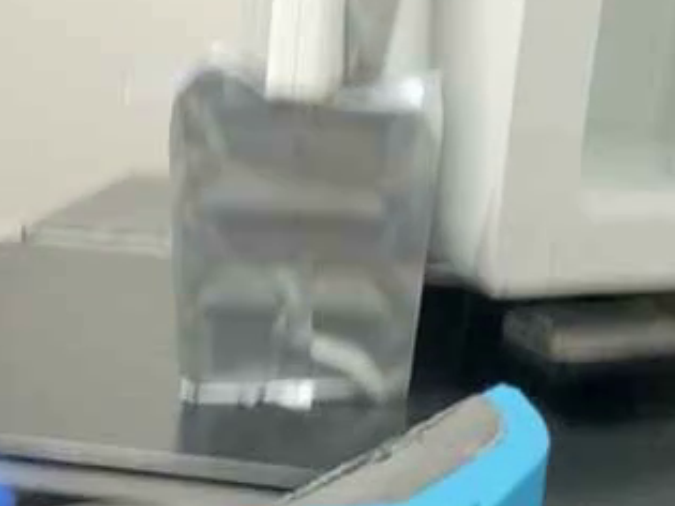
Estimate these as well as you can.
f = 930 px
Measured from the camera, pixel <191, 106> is 12.9 inches away.
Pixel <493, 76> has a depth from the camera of 13.8 inches.
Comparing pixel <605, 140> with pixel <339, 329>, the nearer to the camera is pixel <339, 329>.
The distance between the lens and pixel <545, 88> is 13.5 inches.
